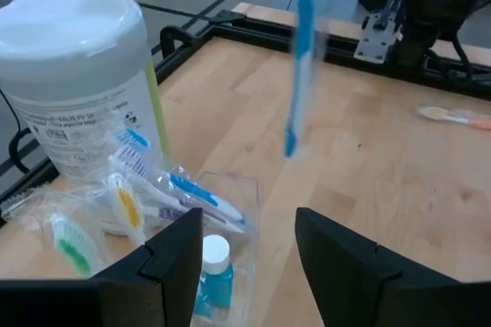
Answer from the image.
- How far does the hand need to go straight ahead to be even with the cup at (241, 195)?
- approx. 8.8 in
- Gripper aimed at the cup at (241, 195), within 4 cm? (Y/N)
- N
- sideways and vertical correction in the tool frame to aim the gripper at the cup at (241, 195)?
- right 0.5 in and down 3.9 in
